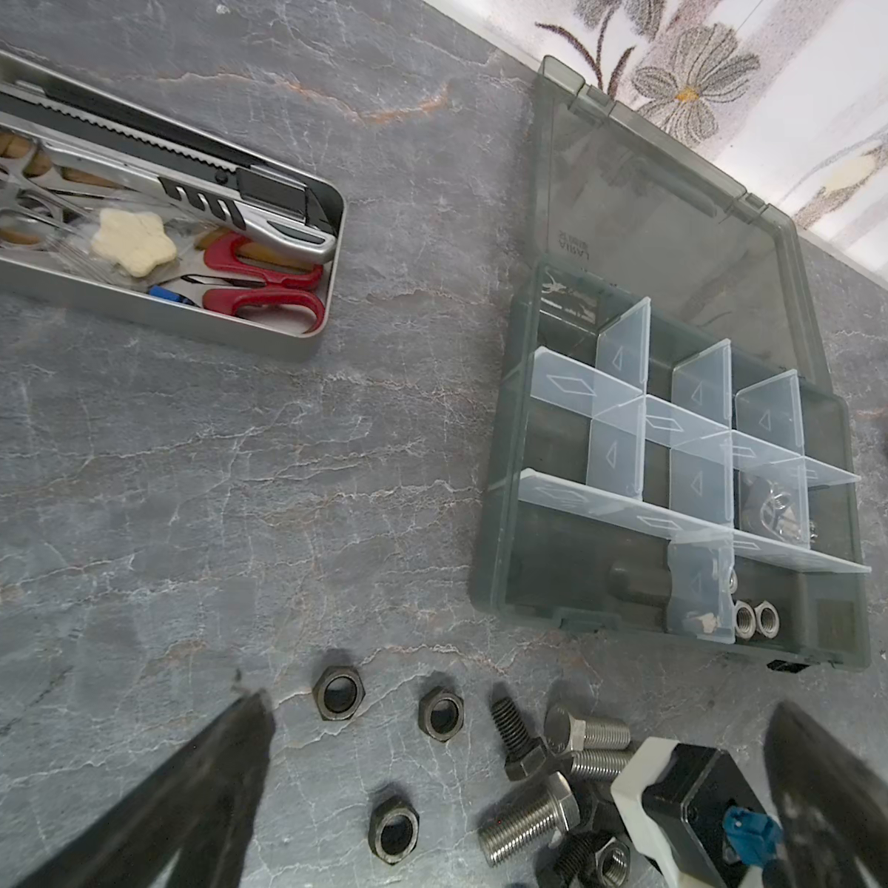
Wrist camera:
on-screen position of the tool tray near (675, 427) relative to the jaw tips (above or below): above
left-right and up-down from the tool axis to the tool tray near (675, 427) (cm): right by 10.8, then down by 5.4
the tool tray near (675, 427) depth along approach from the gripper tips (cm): 23.4
